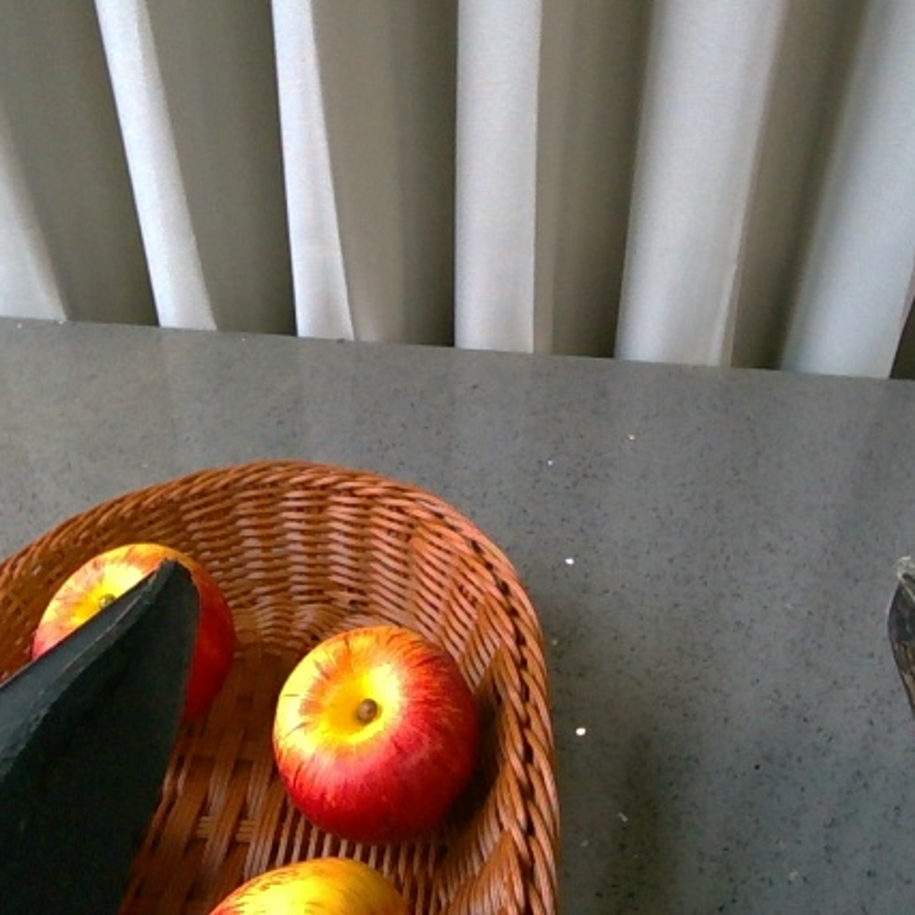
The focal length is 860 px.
Relative to my fingertips, how far to the side is the red apple at [322, 883]? Use a full sentence. -> I need to move sideways to line up with the red apple at [322, 883], and the move is 4.5cm left.
fingertips to the wicker basket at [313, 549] under 20cm? -> Nope
Estimate how far from the lens the red apple at [322, 883] is. Use a full sentence. -> Measured from the camera, the red apple at [322, 883] is 22.6cm away.
